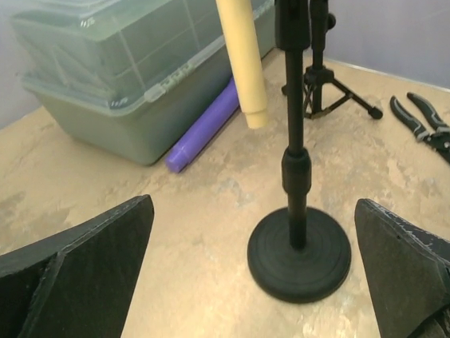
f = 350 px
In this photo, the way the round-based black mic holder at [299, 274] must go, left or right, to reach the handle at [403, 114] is right.
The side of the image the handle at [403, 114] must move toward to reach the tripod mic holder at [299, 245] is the left.
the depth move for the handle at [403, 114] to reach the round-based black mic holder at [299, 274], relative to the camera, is closer
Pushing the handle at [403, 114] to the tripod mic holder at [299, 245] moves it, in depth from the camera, closer
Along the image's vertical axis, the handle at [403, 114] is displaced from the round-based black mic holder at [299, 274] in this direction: up.
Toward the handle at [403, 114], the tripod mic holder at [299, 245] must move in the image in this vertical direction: up.
